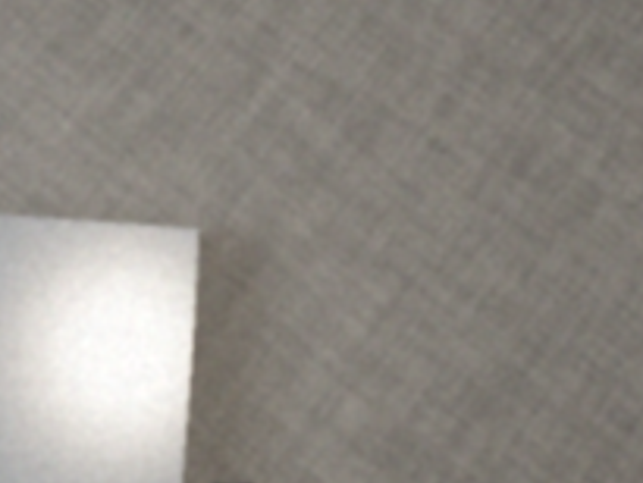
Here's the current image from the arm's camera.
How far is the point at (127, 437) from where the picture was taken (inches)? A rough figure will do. Looks like 7 inches.
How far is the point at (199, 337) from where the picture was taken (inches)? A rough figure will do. Looks like 7 inches.
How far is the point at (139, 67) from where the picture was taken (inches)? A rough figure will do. Looks like 7 inches.
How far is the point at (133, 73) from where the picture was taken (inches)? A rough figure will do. Looks like 7 inches.
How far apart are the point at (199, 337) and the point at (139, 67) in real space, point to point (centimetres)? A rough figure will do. Just about 6 centimetres.
